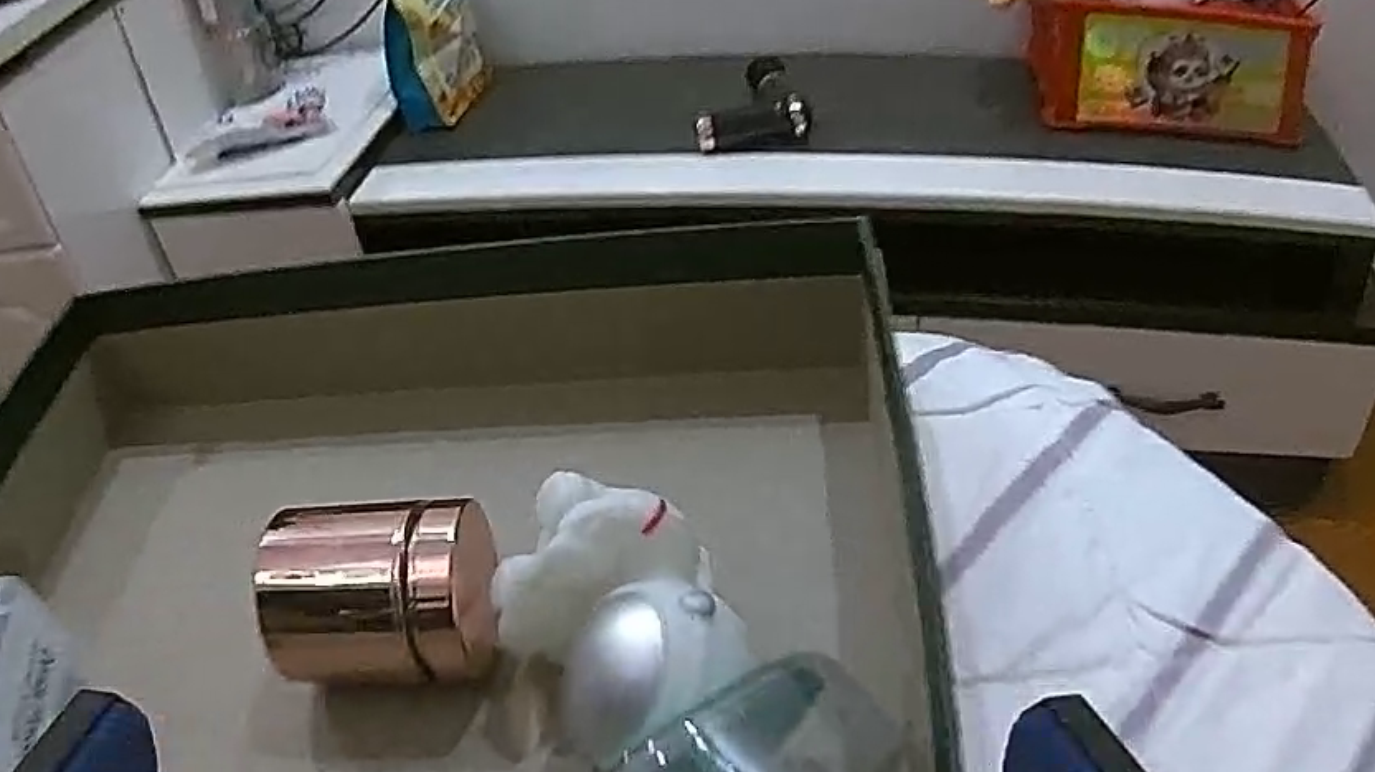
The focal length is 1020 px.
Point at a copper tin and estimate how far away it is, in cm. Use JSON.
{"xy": [377, 593], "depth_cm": 23.6}
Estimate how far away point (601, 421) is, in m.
0.324
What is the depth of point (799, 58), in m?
1.235
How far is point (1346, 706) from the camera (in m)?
0.197
